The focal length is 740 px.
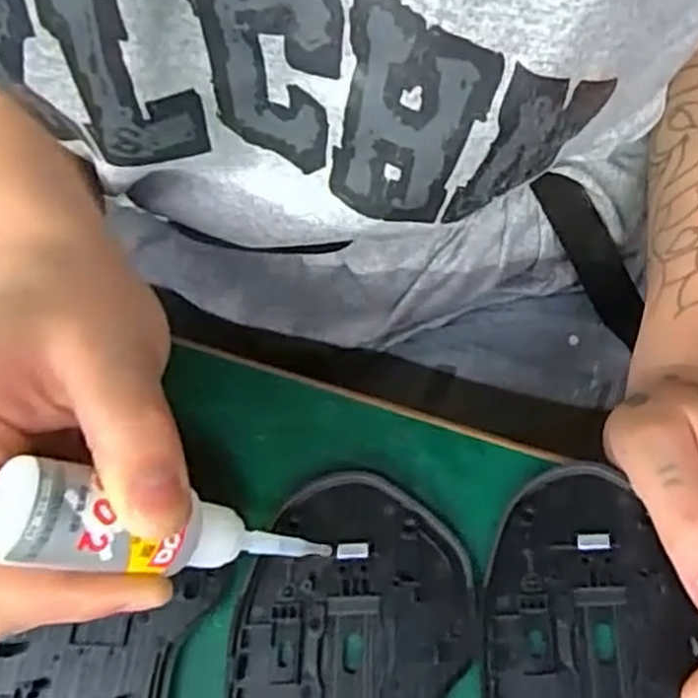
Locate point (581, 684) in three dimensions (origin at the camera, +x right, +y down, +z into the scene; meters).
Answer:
(0.070, 0.100, 0.222)

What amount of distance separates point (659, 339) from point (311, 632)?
0.17 metres

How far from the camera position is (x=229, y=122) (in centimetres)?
25.1

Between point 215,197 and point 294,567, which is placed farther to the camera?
point 215,197

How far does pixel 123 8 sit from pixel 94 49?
19 mm

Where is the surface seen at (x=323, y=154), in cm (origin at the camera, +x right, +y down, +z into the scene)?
(-0.7, -6.5, 24.8)

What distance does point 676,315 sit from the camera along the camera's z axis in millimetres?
279

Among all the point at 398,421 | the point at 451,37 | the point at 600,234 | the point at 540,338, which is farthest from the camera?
the point at 540,338

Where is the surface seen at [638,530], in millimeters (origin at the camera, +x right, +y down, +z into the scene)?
(94, 59, 234)

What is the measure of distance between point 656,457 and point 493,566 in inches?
2.45

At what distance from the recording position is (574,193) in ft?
1.14

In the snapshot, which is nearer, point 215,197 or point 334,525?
point 334,525

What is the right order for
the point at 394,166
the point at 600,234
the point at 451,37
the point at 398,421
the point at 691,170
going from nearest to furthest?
the point at 451,37, the point at 394,166, the point at 398,421, the point at 691,170, the point at 600,234

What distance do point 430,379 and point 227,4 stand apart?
236 mm

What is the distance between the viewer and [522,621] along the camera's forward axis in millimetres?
231

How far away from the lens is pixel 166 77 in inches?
8.86

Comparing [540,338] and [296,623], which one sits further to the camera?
[540,338]

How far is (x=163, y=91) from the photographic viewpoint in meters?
0.23

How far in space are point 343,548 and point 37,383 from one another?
10.4 centimetres

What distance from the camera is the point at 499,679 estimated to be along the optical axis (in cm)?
22.7

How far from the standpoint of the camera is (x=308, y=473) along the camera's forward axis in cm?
26.5

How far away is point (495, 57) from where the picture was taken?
19.5 centimetres

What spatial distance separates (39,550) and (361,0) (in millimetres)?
156
